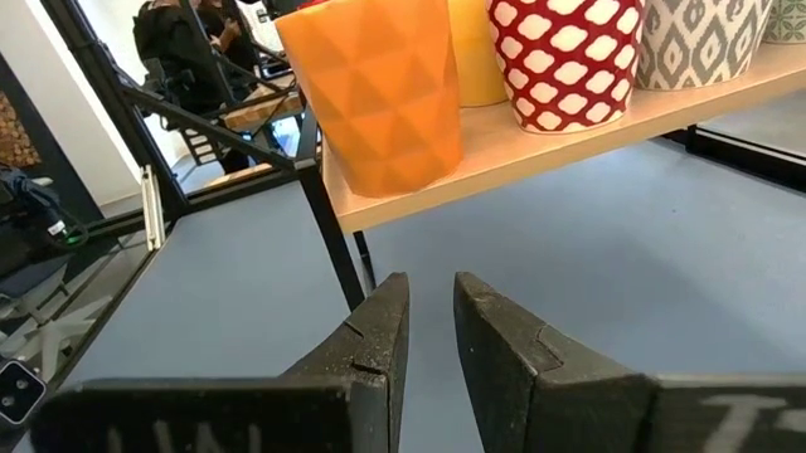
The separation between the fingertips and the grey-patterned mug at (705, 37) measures 23.2 cm.
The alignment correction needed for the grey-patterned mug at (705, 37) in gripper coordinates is 15.8 cm to the right and 7.6 cm up.
